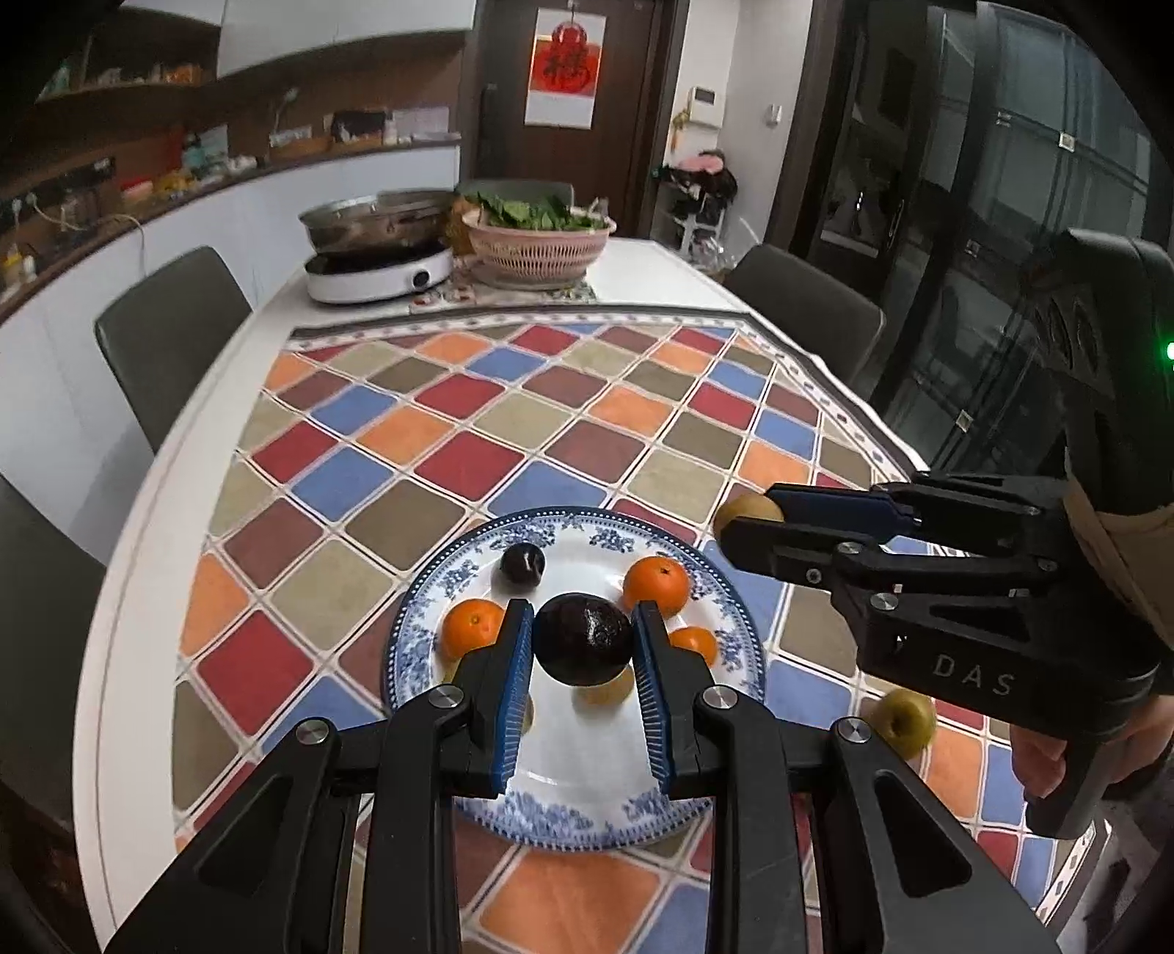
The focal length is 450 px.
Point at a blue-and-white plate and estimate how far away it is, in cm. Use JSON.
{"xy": [434, 595], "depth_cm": 25.9}
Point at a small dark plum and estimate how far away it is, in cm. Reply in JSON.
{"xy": [523, 566], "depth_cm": 26.7}
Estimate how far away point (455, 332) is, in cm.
52.7
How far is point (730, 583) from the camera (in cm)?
28.4
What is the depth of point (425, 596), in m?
0.255
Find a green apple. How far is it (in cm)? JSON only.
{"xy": [903, 723], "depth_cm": 19.2}
